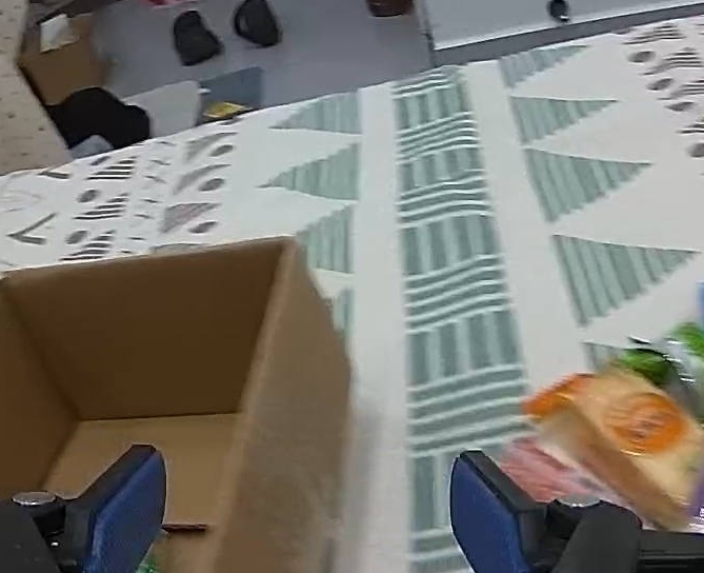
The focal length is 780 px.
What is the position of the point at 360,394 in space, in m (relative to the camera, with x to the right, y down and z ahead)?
(0.004, 0.051, 0.373)

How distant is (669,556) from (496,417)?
0.828ft

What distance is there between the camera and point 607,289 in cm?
37.4

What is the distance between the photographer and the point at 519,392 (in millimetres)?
341

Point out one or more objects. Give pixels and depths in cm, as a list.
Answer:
- orange packet [631,423]: 28.4 cm

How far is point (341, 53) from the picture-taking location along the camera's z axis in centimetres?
181.5

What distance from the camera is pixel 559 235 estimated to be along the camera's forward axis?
0.415m

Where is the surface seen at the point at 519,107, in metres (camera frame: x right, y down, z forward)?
(0.117, -0.123, 0.526)

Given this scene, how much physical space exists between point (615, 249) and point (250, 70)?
1592 mm

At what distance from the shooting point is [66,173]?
64.6 centimetres

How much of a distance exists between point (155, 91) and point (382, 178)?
1547 mm

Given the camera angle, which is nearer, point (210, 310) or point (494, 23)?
point (210, 310)

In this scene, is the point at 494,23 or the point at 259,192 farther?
the point at 494,23

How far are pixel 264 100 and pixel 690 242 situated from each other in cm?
145.9

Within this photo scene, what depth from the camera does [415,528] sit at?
0.996 feet

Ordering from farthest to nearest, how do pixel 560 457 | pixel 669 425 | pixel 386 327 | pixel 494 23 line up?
pixel 494 23 → pixel 386 327 → pixel 560 457 → pixel 669 425

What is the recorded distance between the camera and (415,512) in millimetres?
309

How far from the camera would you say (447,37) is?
1540mm
